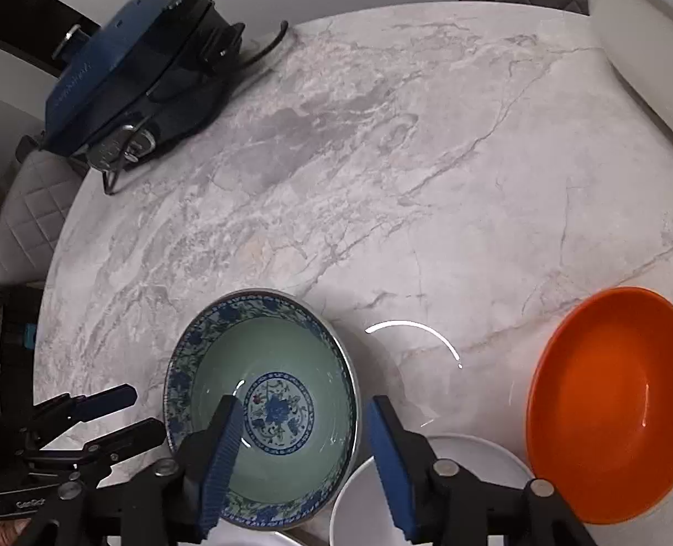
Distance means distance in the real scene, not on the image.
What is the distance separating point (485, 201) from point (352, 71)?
0.672ft

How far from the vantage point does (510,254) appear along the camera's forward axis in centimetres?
19.8

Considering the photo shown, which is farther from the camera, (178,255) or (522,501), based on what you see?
(178,255)

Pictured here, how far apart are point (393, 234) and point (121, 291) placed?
0.337 metres

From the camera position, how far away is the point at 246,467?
20.6 centimetres

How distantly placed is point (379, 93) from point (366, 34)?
12.0 centimetres

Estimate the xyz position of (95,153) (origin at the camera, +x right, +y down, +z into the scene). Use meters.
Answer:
(-0.344, -0.191, 0.385)

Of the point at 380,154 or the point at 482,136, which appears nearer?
the point at 482,136

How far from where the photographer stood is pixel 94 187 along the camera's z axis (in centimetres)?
52.4

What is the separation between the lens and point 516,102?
22.7 cm

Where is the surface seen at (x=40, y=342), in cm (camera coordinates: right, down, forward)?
(-59.9, 11.9, 48.2)

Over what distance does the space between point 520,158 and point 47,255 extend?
121.5cm

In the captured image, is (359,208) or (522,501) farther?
(359,208)

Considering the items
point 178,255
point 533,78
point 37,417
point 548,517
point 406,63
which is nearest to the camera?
point 548,517

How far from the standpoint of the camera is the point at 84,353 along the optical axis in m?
0.376

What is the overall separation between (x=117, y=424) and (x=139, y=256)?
207 mm

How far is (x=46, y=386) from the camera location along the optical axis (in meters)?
0.425

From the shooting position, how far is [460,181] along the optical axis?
228 millimetres

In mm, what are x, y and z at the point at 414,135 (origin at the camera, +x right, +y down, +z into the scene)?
(64, -113, 256)

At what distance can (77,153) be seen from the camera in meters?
0.391

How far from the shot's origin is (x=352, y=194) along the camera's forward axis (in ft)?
0.857

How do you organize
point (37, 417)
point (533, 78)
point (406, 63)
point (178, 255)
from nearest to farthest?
point (37, 417) → point (533, 78) → point (406, 63) → point (178, 255)

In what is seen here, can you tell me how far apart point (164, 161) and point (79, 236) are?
0.261 meters
